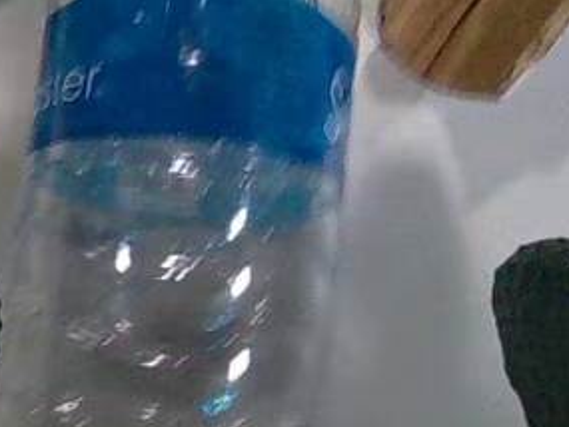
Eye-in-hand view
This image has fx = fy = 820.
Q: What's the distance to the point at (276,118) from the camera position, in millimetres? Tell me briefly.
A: The depth of the point at (276,118) is 121 mm.
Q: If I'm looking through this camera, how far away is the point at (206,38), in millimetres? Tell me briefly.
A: The range from the camera to the point at (206,38) is 118 mm.
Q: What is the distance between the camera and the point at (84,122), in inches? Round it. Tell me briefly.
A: The point at (84,122) lies at roughly 5 in from the camera.
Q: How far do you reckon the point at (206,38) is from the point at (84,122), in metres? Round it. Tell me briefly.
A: The straight-line distance between the point at (206,38) and the point at (84,122) is 0.02 m.
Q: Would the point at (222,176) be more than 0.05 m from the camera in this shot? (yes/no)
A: Yes
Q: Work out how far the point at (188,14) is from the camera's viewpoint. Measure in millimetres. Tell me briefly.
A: Along the camera's viewing axis, the point at (188,14) is 118 mm out.
